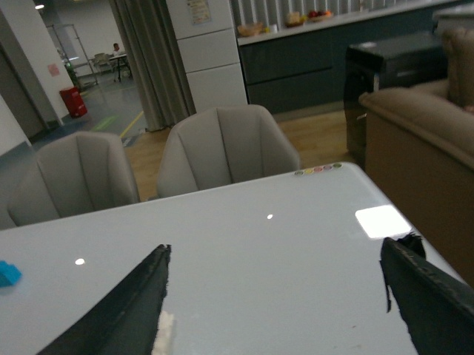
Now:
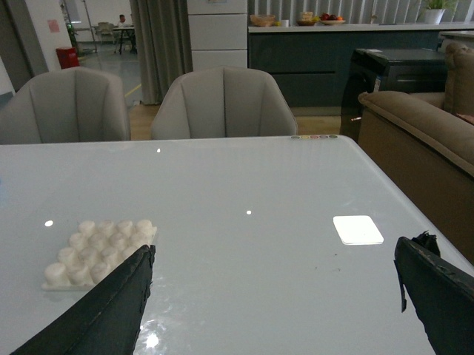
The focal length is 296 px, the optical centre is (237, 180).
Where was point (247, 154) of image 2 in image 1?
[253, 201]
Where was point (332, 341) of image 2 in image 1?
out of view
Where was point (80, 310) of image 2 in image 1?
on the gripper
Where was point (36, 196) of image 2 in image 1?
[57, 283]
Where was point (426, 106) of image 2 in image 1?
[431, 102]
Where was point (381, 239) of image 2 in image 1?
hidden
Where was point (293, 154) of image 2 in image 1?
[298, 193]
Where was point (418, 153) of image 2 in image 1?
[429, 154]
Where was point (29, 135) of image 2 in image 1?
[44, 204]
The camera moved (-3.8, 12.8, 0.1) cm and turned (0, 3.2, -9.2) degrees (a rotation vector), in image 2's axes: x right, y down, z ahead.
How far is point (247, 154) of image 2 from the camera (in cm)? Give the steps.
Same point in image 1: (253, 201)
Lens distortion: small
Corrected for the turn = (253, 201) rotated by (0, -3.2, 9.2) degrees = (233, 202)
Parallax in y = 202 - 154 = 48 px
Pixels from centre = 202 - 180 = 22 px
Depth = (focal length * move down - pixels from centre * move ahead) / parallax = (296 * 12.8 - 22 * 0.1) / 48 = (3788.8 - 2.2) / 48 = 3786.6 / 48 = 78.9 cm
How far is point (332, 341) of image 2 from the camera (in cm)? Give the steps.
Same point in image 1: out of view, so can't triangulate
Depth: about 34.5 cm
